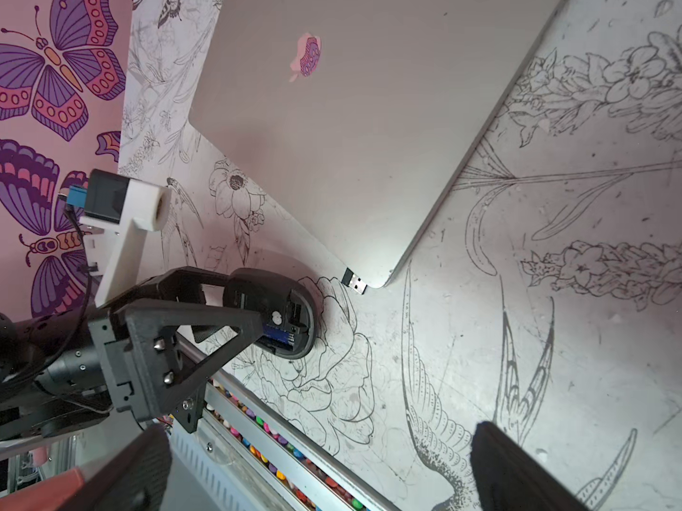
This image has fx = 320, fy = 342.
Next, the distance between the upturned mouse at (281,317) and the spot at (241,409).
About 13.9 cm.
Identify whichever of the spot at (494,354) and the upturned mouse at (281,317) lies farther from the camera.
The upturned mouse at (281,317).
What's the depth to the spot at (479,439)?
About 9.4 cm.
